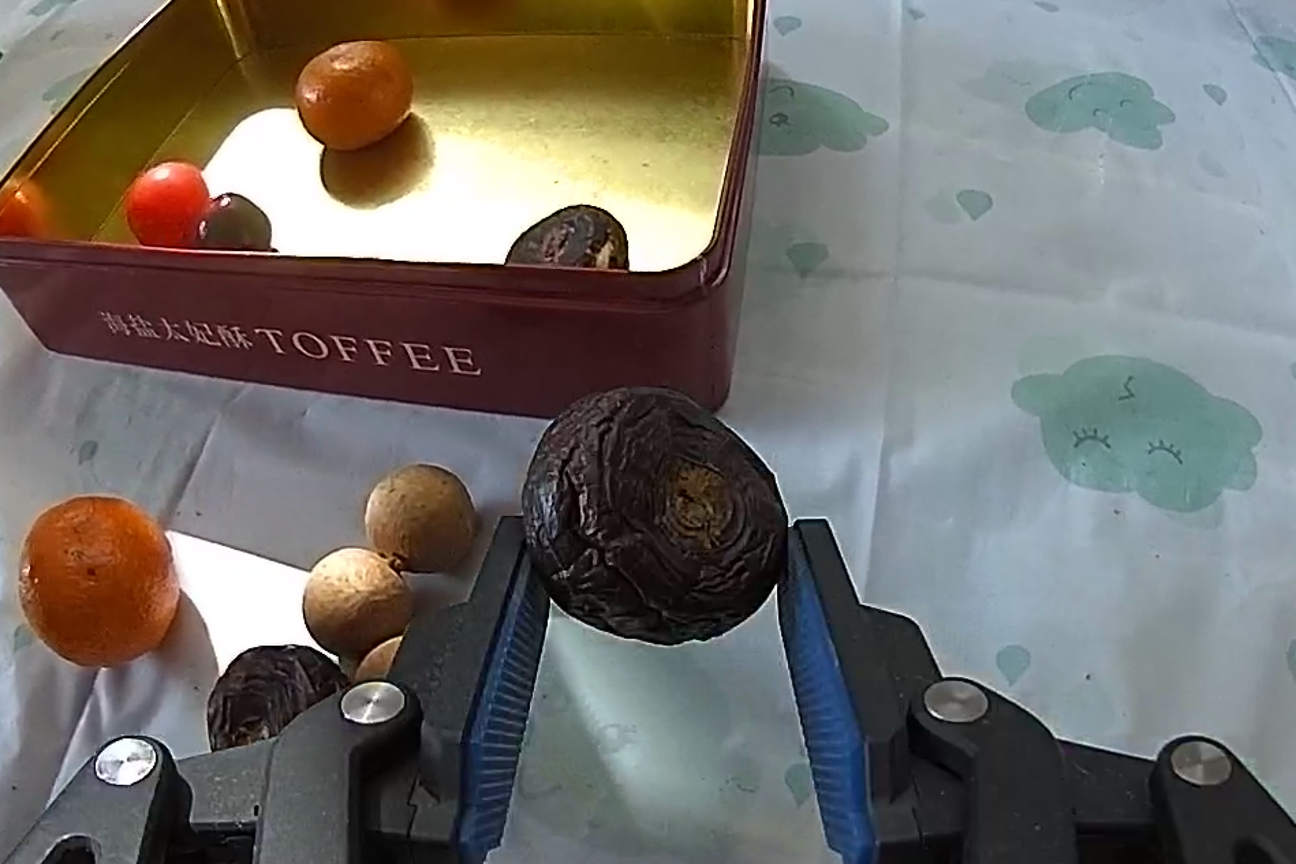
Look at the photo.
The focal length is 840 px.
If every pixel's x is replaced by image width minus x, does the blackish crinkled fruit at 656,526 then sit to the right or left of the round orange at 94,582? Left.
To find the blackish crinkled fruit at 656,526 in the image after spotting the round orange at 94,582, should I look left or right? Right.
